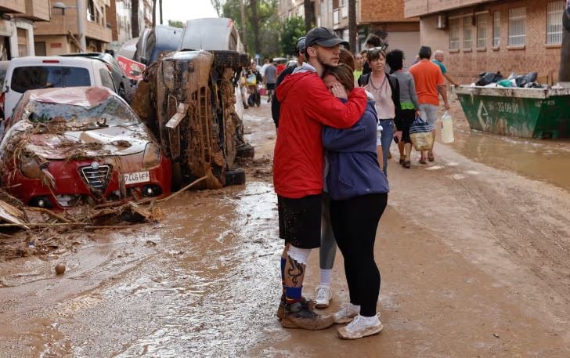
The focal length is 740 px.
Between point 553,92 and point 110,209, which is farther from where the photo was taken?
point 553,92

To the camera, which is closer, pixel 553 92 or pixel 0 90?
pixel 553 92

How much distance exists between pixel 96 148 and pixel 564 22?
10.9 metres

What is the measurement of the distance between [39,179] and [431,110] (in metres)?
5.84

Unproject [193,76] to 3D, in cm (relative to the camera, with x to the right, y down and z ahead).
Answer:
(-117, -131, 948)

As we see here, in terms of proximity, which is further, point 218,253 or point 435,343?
point 218,253

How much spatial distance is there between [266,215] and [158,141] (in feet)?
8.03

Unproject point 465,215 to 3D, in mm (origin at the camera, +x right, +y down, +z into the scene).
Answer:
(1934, 386, 7926)

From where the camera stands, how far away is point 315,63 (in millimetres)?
4516

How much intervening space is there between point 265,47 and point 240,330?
68.8 m

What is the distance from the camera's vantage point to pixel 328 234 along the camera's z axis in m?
4.92

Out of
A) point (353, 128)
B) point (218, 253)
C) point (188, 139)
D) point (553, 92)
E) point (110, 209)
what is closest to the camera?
point (353, 128)

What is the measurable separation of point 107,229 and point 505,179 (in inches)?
213

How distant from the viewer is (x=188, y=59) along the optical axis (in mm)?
9547

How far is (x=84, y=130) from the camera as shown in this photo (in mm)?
9312

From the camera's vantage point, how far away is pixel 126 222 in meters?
8.01

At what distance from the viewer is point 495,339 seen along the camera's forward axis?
14.4 ft

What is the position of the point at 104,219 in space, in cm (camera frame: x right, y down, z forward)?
(-195, 44, 798)

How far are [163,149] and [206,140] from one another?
618mm

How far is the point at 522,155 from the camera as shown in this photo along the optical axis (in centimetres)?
1227

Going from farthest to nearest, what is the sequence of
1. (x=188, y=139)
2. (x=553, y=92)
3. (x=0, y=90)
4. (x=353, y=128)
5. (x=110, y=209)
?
(x=0, y=90) → (x=553, y=92) → (x=188, y=139) → (x=110, y=209) → (x=353, y=128)

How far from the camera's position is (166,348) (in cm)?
444

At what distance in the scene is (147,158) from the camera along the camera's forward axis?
8.93 metres
